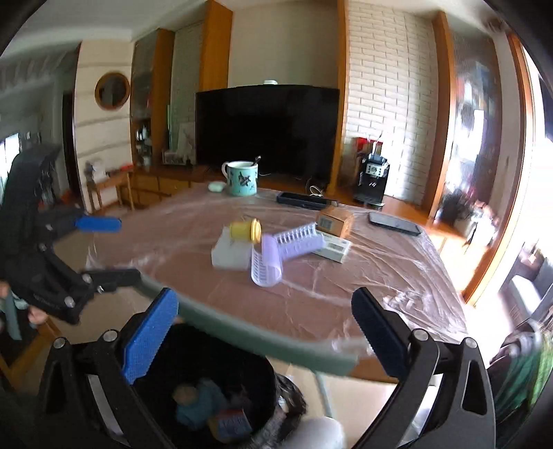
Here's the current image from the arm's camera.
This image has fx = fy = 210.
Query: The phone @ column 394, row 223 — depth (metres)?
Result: 0.462 m
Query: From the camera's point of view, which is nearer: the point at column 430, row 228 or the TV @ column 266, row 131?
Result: The point at column 430, row 228
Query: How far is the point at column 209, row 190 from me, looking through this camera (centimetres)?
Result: 60.1 cm
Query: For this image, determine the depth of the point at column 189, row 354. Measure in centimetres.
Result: 32.8 cm
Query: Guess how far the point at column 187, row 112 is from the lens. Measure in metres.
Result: 2.061 m
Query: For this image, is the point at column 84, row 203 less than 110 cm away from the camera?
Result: No
